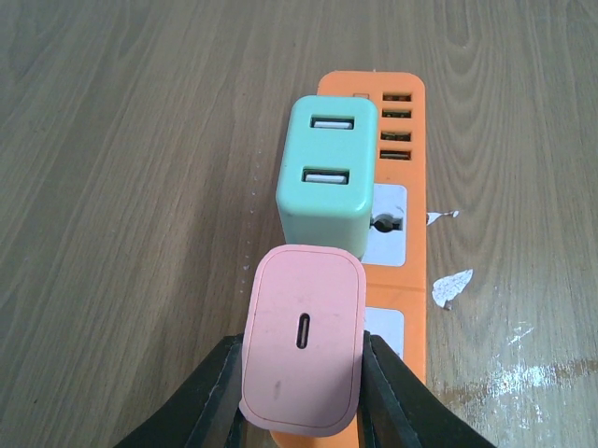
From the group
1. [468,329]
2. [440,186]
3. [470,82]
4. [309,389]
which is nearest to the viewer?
[309,389]

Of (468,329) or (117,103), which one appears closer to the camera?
(468,329)

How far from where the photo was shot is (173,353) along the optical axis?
153 millimetres

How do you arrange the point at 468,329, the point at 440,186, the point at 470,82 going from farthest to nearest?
the point at 470,82, the point at 440,186, the point at 468,329

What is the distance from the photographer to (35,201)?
0.185 meters

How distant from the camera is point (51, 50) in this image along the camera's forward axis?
229 mm

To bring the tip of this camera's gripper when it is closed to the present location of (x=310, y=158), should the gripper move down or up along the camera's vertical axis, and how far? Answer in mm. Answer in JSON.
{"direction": "up", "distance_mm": 53}

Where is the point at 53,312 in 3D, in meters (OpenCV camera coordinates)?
(-0.109, 0.038, 0.161)

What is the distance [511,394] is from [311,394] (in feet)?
0.352

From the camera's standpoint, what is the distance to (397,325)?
4.83 inches

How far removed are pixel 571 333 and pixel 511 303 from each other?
2.5 centimetres

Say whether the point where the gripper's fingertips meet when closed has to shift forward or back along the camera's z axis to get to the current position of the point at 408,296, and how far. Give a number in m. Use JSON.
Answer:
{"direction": "forward", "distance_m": 0.031}

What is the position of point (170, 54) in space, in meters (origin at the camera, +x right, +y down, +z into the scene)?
(-0.079, -0.107, 0.225)

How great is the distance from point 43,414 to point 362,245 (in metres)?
0.143

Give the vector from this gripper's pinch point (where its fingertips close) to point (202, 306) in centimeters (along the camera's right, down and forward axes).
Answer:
(-4.3, 0.0, 6.6)

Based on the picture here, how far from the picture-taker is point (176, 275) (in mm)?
167

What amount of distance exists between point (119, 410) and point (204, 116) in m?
0.149

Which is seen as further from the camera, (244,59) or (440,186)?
(244,59)

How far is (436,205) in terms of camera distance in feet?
0.584

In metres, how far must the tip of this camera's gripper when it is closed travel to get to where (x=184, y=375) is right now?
0.077

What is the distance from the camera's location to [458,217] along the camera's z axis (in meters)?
0.175

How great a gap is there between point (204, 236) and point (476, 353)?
0.426ft

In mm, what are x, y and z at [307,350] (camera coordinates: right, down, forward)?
(2, 28, 83)

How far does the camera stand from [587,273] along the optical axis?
16.2 cm

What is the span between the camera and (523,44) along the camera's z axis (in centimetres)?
22.1

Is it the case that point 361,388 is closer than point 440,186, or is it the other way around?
point 361,388

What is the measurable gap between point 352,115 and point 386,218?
0.160 ft
